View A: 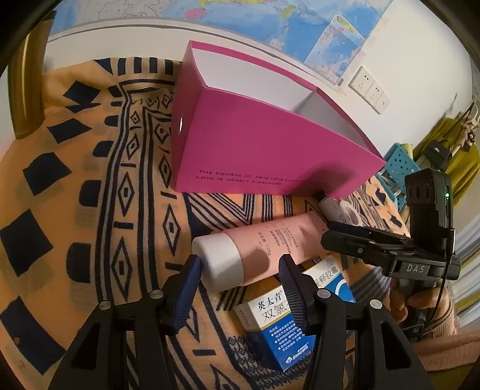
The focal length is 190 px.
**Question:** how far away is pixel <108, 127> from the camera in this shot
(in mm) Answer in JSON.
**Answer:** {"result_mm": 182}

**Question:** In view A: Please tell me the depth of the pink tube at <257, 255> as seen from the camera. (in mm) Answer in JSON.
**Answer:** {"result_mm": 133}

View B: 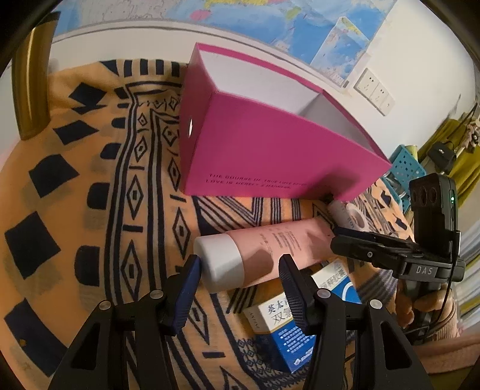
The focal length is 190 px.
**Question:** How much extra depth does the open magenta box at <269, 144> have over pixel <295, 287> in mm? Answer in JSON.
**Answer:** {"result_mm": 58}

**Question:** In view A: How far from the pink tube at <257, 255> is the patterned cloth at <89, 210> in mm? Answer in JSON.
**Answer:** {"result_mm": 147}

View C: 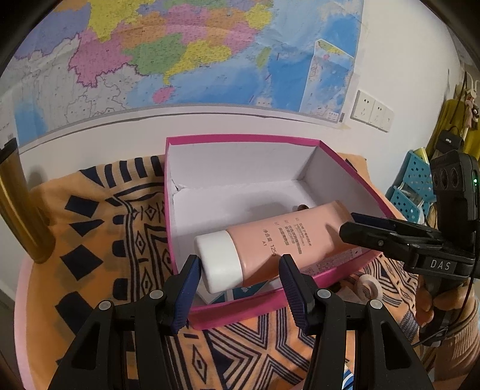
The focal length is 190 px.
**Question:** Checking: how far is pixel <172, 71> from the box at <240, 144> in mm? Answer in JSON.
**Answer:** {"result_mm": 175}

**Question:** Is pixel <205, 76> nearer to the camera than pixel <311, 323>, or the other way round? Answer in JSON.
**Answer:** {"result": "pixel <311, 323>"}

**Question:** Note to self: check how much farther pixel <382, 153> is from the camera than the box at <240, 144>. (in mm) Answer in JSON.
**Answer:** {"result_mm": 240}

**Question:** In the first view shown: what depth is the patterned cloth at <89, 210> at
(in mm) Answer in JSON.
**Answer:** {"result_mm": 121}

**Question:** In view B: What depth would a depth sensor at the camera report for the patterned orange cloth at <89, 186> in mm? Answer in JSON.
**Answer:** {"result_mm": 135}

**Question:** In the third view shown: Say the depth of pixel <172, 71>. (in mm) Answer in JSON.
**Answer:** {"result_mm": 225}

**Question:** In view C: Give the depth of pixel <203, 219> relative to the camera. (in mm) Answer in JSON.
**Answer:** {"result_mm": 287}

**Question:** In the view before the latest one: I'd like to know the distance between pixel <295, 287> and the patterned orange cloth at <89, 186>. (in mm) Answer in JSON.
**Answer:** {"result_mm": 190}

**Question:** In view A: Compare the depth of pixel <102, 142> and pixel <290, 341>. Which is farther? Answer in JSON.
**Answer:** {"result": "pixel <102, 142>"}

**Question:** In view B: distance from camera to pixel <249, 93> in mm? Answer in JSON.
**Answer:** {"result_mm": 317}

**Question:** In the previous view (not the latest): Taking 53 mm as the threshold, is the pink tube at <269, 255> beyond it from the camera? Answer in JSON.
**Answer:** {"result": true}

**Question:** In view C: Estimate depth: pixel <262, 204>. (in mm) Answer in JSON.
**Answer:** {"result_mm": 328}

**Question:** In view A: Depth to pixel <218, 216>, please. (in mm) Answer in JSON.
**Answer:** {"result_mm": 174}

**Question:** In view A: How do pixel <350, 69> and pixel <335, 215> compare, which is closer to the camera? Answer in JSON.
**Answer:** {"result": "pixel <335, 215>"}

